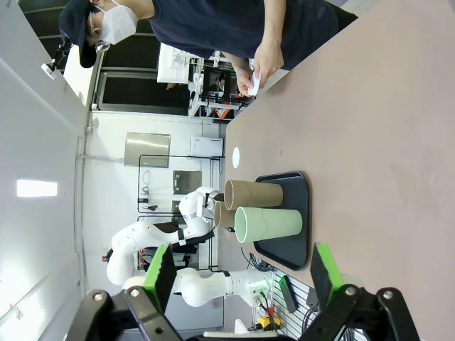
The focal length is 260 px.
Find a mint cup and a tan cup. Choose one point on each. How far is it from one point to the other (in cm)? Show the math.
Mint cup: at (257, 224), depth ~ 58.2 cm
Tan cup: at (240, 193), depth ~ 68.1 cm
Gap across the image ~ 7.3 cm
Depth gap = 68.1 - 58.2 = 9.9 cm
Distance = sqrt(gap across the image**2 + depth gap**2) = sqrt(7.3**2 + 9.9**2) = 12.3 cm
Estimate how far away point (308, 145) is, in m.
0.620
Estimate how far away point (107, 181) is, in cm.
422.4
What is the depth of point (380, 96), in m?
0.389
